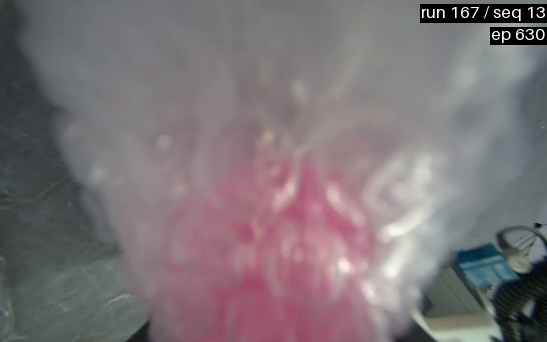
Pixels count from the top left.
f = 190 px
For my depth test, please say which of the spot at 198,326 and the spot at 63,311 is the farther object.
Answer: the spot at 63,311
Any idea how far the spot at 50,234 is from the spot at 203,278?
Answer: 7.1 cm
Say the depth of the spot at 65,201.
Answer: 8.5 cm
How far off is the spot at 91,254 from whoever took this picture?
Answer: 9.4 cm
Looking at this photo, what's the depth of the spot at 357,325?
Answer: 8.3 cm
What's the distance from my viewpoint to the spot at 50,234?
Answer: 8.6 cm
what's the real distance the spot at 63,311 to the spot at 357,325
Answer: 14.3 cm
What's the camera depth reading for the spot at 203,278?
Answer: 10.9 cm
